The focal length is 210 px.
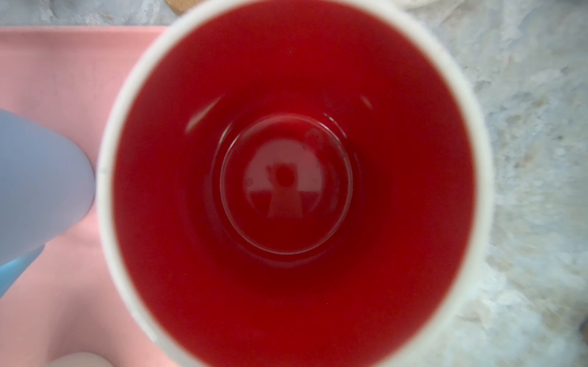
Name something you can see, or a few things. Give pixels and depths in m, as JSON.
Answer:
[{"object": "pink tray", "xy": [47, 63], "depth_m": 0.131}]

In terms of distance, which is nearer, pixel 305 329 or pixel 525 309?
pixel 305 329

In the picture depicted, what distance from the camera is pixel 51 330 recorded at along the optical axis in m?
0.141

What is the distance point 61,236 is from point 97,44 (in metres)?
0.118

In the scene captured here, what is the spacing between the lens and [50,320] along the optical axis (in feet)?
0.461

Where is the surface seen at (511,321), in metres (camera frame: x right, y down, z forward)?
(0.152, 0.085, 0.136)

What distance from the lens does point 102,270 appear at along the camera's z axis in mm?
138

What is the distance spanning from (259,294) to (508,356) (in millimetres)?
183

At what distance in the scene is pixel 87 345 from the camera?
0.463 feet

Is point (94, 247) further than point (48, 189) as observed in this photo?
Yes

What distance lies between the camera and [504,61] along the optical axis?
0.127 m

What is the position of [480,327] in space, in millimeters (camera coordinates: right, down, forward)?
(133, 89, 136)

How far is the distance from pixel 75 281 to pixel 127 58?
0.142m

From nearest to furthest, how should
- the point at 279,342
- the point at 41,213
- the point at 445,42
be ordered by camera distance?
the point at 279,342 < the point at 41,213 < the point at 445,42

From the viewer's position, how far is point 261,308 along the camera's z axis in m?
0.069

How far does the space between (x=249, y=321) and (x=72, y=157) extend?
0.447 ft

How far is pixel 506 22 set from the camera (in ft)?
0.412

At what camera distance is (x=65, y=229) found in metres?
0.123
